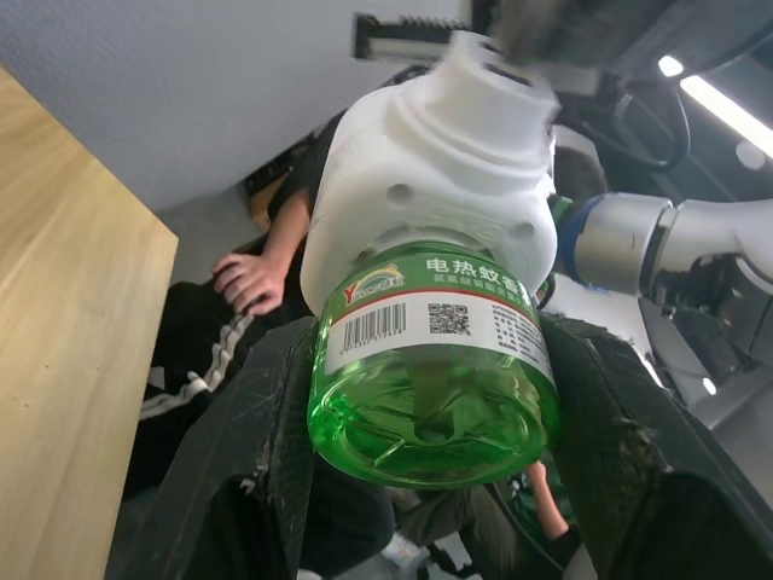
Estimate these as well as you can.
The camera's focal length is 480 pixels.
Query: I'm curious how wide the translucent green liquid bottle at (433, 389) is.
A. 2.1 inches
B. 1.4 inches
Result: B. 1.4 inches
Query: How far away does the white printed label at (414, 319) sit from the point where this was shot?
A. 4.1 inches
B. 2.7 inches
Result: B. 2.7 inches
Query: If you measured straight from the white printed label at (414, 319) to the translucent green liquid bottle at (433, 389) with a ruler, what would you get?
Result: 0.4 inches.
